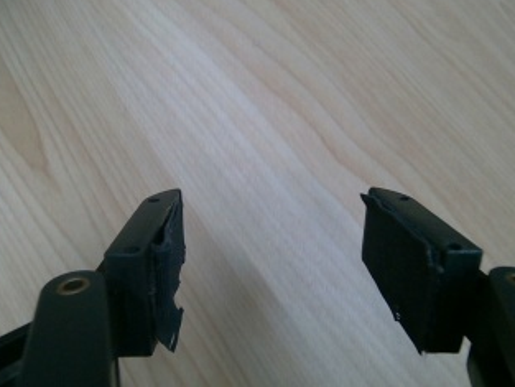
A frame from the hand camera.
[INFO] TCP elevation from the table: 3.4 cm.
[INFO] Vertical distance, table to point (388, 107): 0.0 cm.
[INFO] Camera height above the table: 13.6 cm.
